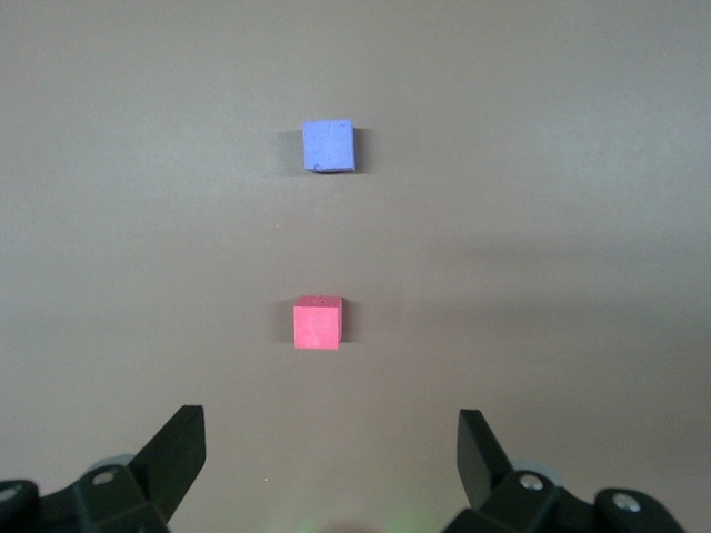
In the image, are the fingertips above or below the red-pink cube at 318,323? Below
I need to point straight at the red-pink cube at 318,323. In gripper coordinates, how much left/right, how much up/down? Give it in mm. Left 45 mm; down 44 mm
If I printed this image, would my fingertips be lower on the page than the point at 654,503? No
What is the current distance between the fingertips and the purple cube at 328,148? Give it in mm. 436 mm
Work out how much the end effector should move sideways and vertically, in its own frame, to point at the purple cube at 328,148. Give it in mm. Left 29 mm; up 183 mm
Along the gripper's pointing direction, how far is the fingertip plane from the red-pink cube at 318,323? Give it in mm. 409 mm
